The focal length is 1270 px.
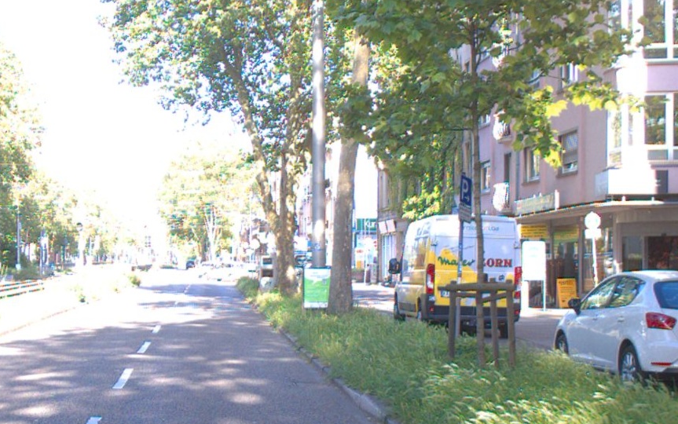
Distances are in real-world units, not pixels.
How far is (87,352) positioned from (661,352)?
961 centimetres

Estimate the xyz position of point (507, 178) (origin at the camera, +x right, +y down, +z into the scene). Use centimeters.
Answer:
(696, -130, 5364)

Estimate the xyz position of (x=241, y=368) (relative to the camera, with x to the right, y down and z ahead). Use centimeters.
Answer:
(-140, 215, 1821)

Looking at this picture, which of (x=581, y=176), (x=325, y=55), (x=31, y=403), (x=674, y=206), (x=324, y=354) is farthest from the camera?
(x=581, y=176)

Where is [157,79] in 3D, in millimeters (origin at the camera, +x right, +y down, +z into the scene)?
(-6969, -4827, 48390)

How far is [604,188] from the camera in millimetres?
37695

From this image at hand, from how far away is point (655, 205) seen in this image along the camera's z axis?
38421mm

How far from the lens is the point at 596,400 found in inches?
411

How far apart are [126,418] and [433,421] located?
3.12m

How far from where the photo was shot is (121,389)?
1458cm

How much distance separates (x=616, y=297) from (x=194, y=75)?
2697cm

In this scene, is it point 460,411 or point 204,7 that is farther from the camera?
point 204,7

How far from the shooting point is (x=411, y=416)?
452 inches

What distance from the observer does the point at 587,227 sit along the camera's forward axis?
1456 inches

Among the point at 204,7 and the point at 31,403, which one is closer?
the point at 31,403

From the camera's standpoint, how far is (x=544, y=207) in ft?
159

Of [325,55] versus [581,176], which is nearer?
[325,55]

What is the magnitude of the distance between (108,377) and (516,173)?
37002 mm

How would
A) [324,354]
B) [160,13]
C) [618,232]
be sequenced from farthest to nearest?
1. [160,13]
2. [618,232]
3. [324,354]

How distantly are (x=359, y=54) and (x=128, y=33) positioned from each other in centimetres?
1715

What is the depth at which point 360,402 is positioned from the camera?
13908 millimetres

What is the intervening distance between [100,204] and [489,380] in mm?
44411

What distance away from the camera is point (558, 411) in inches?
375
